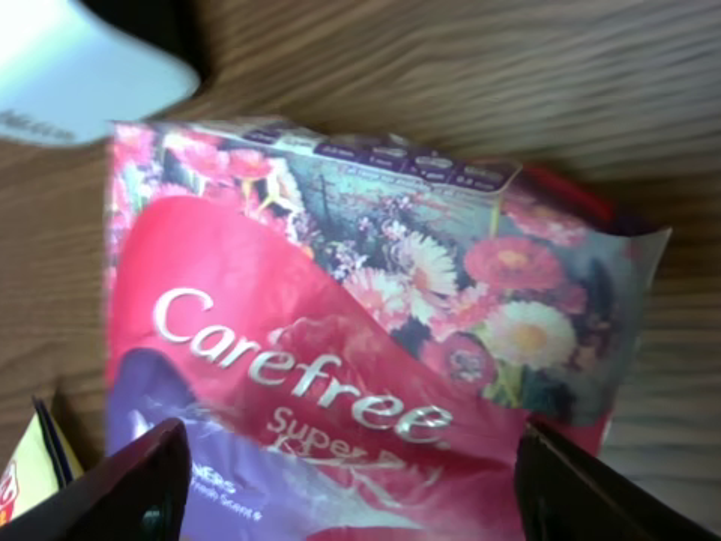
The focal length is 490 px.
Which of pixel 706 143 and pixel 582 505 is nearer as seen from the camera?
pixel 582 505

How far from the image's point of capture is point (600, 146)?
12.0 centimetres

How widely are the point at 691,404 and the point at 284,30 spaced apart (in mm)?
157

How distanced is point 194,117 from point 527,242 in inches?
5.55

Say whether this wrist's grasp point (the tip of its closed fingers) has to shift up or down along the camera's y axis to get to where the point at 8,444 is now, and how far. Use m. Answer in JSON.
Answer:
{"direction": "down", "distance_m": 0.073}

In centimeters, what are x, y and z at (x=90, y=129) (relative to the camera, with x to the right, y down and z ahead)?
(-10.8, -5.6, 19.2)

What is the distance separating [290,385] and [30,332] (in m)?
0.23

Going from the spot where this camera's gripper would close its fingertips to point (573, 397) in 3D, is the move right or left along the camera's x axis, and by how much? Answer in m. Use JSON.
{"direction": "right", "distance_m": 0.041}

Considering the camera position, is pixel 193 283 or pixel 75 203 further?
pixel 75 203

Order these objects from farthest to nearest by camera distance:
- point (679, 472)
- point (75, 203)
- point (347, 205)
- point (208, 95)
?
1. point (75, 203)
2. point (208, 95)
3. point (679, 472)
4. point (347, 205)

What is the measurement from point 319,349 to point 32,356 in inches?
9.34

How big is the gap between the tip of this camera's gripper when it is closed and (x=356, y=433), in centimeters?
0.8

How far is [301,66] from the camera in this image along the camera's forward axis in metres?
0.15

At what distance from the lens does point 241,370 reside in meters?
0.11

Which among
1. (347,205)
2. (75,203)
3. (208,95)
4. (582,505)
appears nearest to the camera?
(582,505)

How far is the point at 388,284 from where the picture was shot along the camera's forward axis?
0.312ft

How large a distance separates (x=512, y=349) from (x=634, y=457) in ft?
0.23

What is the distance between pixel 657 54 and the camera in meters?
0.11

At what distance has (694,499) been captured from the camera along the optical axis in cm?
12.4

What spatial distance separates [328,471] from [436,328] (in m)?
0.04

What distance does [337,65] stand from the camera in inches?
5.87

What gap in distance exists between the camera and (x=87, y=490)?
6.5 cm

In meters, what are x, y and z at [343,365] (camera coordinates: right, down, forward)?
(-0.004, 0.020, 0.101)

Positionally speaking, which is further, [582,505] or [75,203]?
[75,203]

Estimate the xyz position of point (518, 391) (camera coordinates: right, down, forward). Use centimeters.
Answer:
(2.9, 2.2, 9.1)

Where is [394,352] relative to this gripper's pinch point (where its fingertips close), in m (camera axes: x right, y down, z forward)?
(0.009, -0.018, 0.002)

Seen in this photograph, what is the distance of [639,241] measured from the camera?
0.272ft
